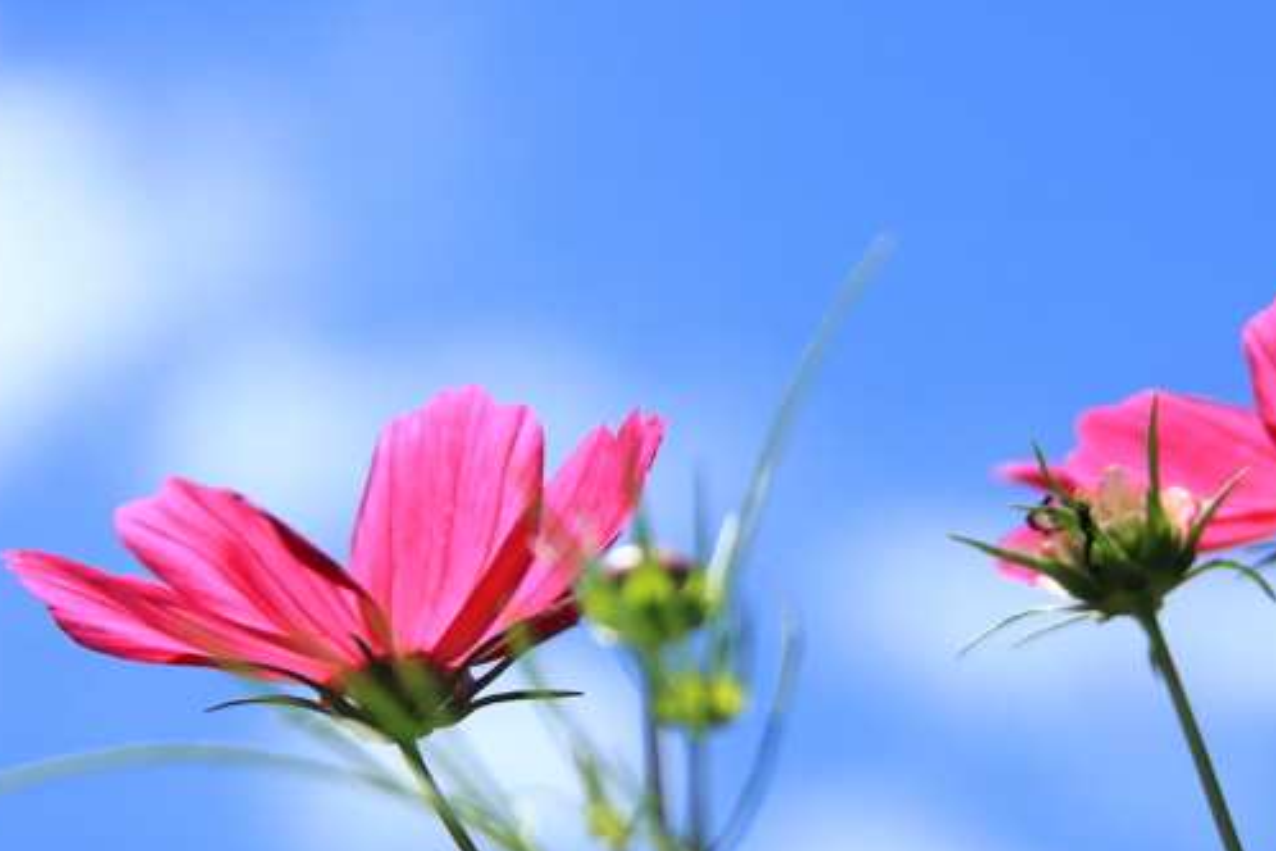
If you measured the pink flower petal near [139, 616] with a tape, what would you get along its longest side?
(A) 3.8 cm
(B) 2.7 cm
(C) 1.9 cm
A
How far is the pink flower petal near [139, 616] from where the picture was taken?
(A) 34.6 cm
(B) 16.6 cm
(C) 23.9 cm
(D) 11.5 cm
C
